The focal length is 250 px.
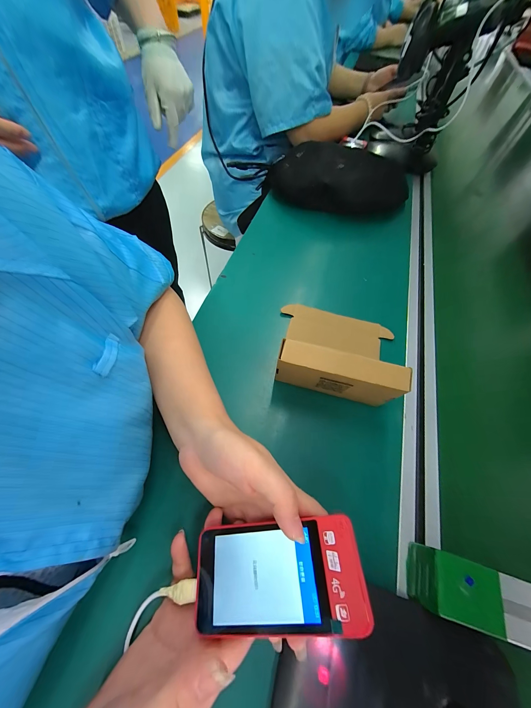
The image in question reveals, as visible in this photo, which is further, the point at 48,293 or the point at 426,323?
the point at 426,323

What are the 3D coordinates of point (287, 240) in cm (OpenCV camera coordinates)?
(4.2, -21.3, 46.8)

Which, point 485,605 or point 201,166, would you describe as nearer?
point 485,605

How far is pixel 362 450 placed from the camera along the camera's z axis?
0.933ft

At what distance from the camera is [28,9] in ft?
0.820

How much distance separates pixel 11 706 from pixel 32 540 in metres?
0.106

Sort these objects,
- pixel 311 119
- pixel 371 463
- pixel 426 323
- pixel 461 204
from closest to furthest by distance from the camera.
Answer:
1. pixel 371 463
2. pixel 426 323
3. pixel 311 119
4. pixel 461 204

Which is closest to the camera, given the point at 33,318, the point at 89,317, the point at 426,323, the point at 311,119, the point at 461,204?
the point at 33,318

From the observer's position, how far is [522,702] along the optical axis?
0.169 metres

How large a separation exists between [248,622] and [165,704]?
5.4 cm

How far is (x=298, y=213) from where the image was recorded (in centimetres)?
49.2

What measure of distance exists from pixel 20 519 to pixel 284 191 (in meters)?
0.571

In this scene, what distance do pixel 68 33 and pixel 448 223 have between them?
1.304 m

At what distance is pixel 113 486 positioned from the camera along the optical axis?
0.187 m

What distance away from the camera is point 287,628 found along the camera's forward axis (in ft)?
0.514

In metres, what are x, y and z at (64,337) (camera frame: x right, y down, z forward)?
(-0.134, -0.011, 0.166)

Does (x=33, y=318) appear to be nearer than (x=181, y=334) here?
Yes

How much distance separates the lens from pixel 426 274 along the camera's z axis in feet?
1.390

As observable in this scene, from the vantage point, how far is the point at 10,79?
269 mm

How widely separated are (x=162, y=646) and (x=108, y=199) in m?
0.522

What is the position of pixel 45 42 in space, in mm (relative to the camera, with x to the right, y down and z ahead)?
(-239, -338, 271)

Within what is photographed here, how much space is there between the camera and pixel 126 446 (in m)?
0.204

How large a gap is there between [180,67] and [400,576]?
30.63 inches
